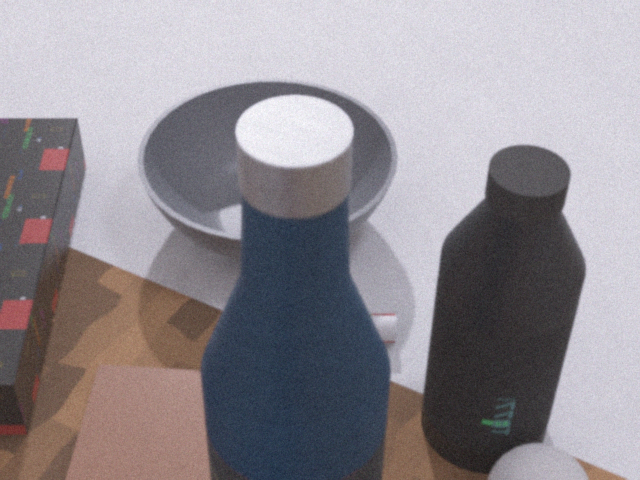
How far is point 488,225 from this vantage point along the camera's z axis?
40.2cm

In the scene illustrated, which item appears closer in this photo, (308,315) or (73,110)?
(308,315)

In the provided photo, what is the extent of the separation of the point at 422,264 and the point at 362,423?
25.6 centimetres

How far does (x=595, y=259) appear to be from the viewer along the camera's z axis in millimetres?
577

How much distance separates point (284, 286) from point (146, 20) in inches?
19.48

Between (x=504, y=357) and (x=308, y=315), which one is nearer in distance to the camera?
(x=308, y=315)

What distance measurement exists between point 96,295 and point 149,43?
23.6 cm

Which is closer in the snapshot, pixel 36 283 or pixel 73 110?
pixel 36 283

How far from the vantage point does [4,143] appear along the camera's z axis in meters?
0.584

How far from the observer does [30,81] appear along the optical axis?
691mm

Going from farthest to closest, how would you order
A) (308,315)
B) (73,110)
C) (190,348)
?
(73,110), (190,348), (308,315)

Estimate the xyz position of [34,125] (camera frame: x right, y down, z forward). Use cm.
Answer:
(-15.8, -6.3, 59.6)

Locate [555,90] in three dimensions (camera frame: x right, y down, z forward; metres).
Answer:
(0.151, -0.096, 0.691)

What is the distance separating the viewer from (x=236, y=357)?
1.030 ft

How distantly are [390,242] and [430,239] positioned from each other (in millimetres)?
22

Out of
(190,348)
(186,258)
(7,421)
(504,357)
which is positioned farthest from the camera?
(186,258)

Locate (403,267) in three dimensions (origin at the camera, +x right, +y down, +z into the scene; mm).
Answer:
(44, 15, 571)

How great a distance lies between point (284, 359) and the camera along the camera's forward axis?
12.06 inches

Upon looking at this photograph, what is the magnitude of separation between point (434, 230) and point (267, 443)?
0.292 m

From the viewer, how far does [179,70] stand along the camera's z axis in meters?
0.702

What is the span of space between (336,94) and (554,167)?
0.757ft

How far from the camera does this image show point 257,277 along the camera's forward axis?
29.6 centimetres

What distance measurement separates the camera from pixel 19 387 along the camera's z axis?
473 mm
